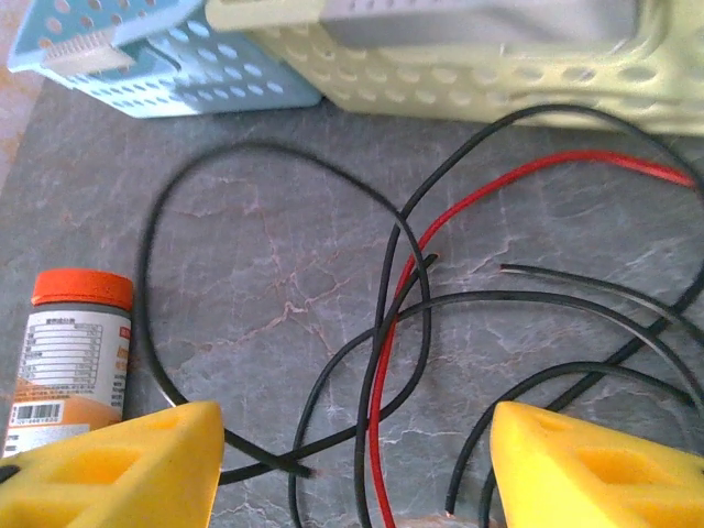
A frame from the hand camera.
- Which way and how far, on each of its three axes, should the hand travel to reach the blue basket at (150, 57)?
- It's 10.1 cm left, 7.0 cm up and 16.1 cm forward.
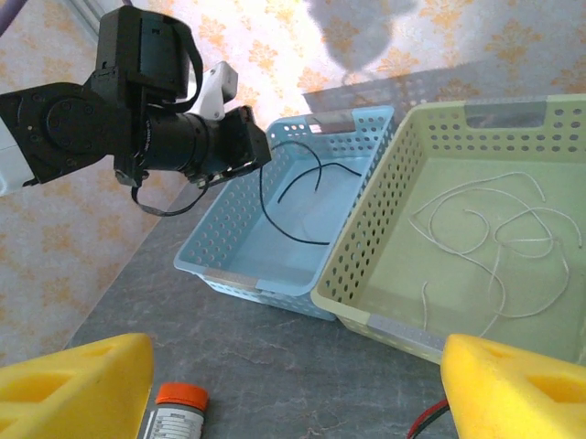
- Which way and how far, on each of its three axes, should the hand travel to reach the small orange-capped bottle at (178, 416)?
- It's 11.5 cm left, 25.2 cm down and 15.5 cm forward.
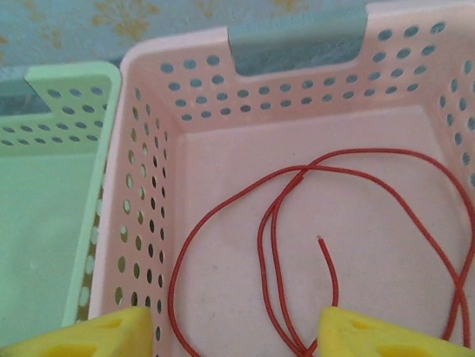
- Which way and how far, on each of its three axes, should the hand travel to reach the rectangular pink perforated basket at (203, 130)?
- It's 2.5 cm left, 0.2 cm up and 19.2 cm forward.
